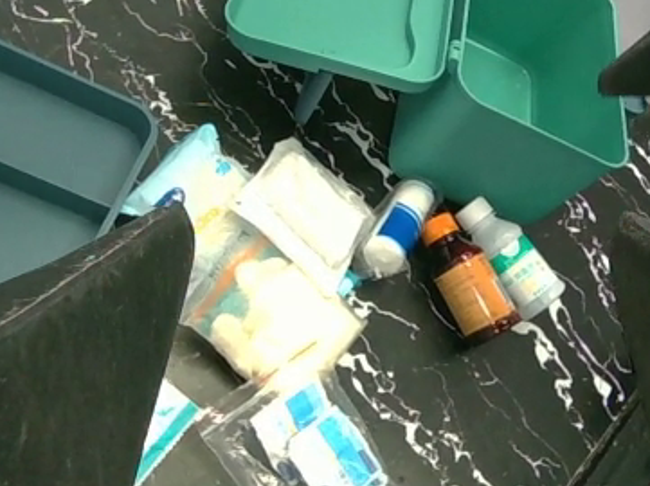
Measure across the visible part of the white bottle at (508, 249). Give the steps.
Physical span ~ 9.9 cm
Endpoints: (475, 199), (547, 307)
Span in pixels = sqrt((547 - 475)**2 + (307 - 199)**2) = 130 px
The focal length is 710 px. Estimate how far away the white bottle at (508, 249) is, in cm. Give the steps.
Depth = focal length * physical span / span in pixels = 710 * 9.9 / 130 = 54.1 cm
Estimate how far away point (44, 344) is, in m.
0.09
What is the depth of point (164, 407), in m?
0.41
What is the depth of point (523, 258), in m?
0.55
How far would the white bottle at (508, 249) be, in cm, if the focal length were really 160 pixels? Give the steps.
Depth = focal length * physical span / span in pixels = 160 * 9.9 / 130 = 12.2 cm
